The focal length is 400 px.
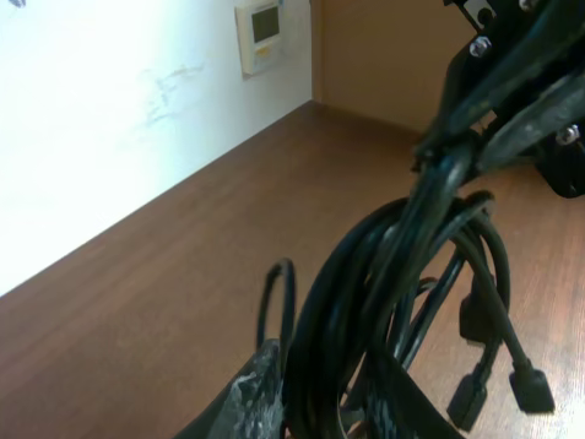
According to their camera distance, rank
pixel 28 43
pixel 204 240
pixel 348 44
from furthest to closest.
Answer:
pixel 348 44 → pixel 204 240 → pixel 28 43

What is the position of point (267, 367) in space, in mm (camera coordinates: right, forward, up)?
(-5, 79, -29)

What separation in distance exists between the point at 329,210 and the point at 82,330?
394mm

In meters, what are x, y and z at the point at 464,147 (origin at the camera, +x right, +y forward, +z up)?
(0.040, 0.088, 0.017)

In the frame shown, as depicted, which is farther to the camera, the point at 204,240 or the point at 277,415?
the point at 204,240

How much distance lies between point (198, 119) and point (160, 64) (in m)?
0.123

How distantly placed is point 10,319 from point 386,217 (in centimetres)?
60.4

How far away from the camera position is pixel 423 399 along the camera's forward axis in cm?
6.4

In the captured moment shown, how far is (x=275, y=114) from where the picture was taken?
3.026ft

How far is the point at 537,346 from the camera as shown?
0.464 meters

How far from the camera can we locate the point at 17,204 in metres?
0.552

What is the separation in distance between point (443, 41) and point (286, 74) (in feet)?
1.121

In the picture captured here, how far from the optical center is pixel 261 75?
83.6 cm

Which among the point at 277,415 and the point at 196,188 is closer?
the point at 277,415

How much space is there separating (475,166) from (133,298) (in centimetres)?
55.1

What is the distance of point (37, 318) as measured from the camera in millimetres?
547

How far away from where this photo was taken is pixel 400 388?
6.8cm

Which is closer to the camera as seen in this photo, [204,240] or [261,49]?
[204,240]

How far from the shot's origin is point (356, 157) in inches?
31.88

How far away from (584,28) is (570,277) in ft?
1.903

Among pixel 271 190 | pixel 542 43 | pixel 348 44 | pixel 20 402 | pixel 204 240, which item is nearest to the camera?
pixel 542 43

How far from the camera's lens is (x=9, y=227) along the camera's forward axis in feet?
1.819

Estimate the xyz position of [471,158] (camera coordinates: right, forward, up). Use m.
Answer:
(0.041, 0.088, 0.014)
